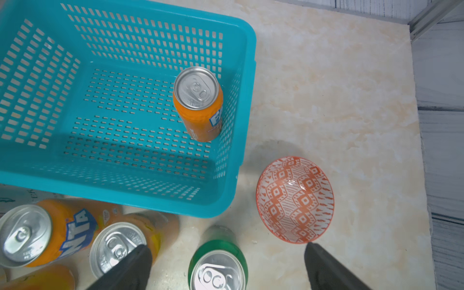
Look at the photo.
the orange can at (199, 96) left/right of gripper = left
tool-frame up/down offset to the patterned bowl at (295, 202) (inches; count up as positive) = -4
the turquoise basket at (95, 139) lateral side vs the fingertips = left
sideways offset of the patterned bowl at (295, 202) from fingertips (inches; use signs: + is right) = +4
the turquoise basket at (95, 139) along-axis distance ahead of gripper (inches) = 8
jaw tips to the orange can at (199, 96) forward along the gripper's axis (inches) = 5
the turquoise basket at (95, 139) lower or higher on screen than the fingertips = higher
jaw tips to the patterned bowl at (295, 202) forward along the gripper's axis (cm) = 15
